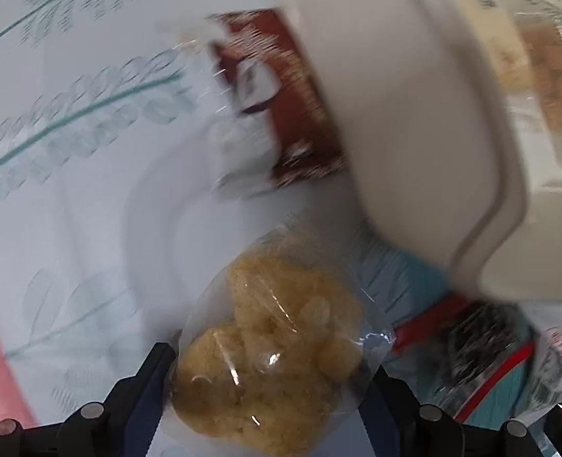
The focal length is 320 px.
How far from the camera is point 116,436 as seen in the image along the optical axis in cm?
5.8

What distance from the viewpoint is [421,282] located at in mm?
123

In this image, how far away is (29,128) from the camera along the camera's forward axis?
0.329 ft

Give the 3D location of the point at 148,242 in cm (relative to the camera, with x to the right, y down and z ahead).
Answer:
(-4.8, 0.4, 10.9)

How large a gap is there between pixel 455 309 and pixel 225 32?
15.2 centimetres

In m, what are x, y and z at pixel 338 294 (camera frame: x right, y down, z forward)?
(0.018, 0.021, 0.098)

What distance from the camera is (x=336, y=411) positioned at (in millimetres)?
90

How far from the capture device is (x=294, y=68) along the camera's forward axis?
112 millimetres

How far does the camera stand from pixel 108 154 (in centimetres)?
10.6

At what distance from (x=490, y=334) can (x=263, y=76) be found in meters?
0.155

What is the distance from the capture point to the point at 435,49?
59 millimetres

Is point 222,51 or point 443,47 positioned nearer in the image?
point 443,47

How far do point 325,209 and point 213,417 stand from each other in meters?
0.082

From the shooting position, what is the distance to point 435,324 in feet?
0.407

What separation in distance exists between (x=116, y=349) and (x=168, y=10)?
0.472 ft

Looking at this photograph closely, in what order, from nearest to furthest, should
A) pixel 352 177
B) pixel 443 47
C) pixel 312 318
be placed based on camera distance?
pixel 443 47, pixel 312 318, pixel 352 177

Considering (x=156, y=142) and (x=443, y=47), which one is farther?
(x=156, y=142)

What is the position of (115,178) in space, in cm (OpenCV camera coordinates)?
(-6.1, -2.0, 10.6)

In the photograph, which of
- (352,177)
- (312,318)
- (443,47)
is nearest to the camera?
(443,47)

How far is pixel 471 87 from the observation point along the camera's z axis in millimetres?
54

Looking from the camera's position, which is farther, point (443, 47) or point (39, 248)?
point (39, 248)

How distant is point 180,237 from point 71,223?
4.6 centimetres

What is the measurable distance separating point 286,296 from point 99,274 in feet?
0.235
